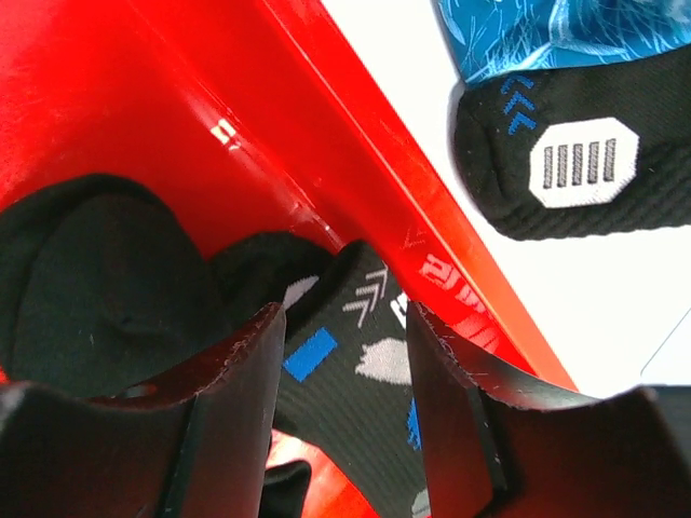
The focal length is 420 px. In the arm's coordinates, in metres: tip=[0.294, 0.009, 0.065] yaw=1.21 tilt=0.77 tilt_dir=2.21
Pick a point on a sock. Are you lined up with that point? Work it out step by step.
Sock: at (574, 151)
Going straight down, the gripper lands at: (326, 300)
Error right in the picture ≈ 0.131 m
Error up in the picture ≈ 0.056 m
Picture right, in the arm's axes = (cos(yaw), sin(yaw)) = (cos(1.21), sin(1.21)) = (0.353, 0.936)
Picture up, in the arm's axes = (-sin(yaw), cos(yaw)) = (-0.936, 0.353)
Move = error right × picture right + error up × picture up = 0.131 × (0.353, 0.936) + 0.056 × (-0.936, 0.353) = (-0.006, 0.142) m
Goal = tip + move = (0.294, 0.009) + (-0.006, 0.142) = (0.288, 0.151) m
Distance to move = √((-0.006)² + 0.142²) = 0.142 m
Lined up (within 0.02 m)? 0.142 ≥ 0.02, so no
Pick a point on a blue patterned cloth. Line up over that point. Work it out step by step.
Blue patterned cloth: at (500, 37)
Going straight down, the gripper lands at: (326, 300)
Error right in the picture ≈ 0.094 m
Error up in the picture ≈ 0.107 m
Picture right, in the arm's axes = (cos(yaw), sin(yaw)) = (cos(1.21), sin(1.21)) = (0.353, 0.936)
Picture up, in the arm's axes = (-sin(yaw), cos(yaw)) = (-0.936, 0.353)
Move = error right × picture right + error up × picture up = 0.094 × (0.353, 0.936) + 0.107 × (-0.936, 0.353) = (-0.067, 0.126) m
Goal = tip + move = (0.294, 0.009) + (-0.067, 0.126) = (0.227, 0.135) m
Distance to move = √((-0.067)² + 0.126²) = 0.143 m
Lined up already (within 0.02 m)? 0.143 ≥ 0.02, so no
